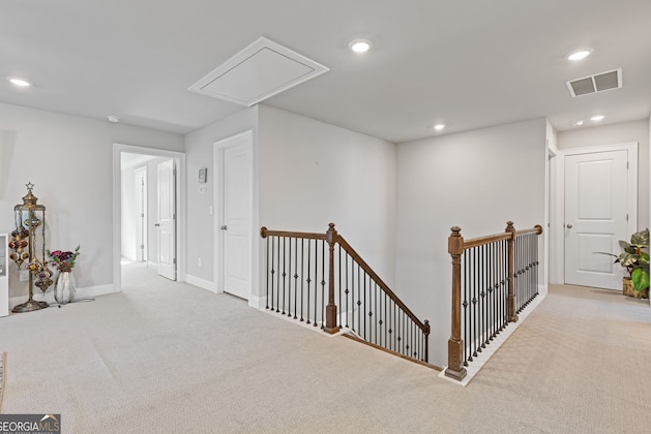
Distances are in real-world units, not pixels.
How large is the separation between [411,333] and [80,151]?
5.46 metres

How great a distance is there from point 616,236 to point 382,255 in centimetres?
331

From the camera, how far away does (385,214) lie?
573 cm

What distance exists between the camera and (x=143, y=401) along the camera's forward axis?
6.28 ft

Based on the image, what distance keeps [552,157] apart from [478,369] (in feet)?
13.4

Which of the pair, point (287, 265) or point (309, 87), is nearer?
point (309, 87)

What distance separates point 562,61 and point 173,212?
5313mm

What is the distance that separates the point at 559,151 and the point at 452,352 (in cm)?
433

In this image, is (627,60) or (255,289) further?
(255,289)

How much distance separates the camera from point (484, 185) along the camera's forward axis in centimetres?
480

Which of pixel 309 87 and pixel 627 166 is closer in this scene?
pixel 309 87

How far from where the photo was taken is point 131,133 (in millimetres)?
4639

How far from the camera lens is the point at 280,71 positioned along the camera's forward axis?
281cm

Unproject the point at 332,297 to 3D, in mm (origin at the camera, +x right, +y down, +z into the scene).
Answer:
(69, 763, 3076)

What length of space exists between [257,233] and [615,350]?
3450 mm

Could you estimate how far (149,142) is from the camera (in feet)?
15.8

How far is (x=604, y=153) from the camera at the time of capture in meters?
4.61

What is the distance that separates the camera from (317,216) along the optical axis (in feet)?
14.6

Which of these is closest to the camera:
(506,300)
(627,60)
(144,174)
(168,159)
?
(627,60)

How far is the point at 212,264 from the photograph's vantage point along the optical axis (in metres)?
4.60

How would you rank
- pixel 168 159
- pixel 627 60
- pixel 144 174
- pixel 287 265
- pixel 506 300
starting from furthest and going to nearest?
pixel 144 174 → pixel 168 159 → pixel 287 265 → pixel 506 300 → pixel 627 60

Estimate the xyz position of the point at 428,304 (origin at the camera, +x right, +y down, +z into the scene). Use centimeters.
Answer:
(173, 146, 540)

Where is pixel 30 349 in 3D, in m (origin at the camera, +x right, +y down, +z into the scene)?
(-2.38, 1.07, 2.62)
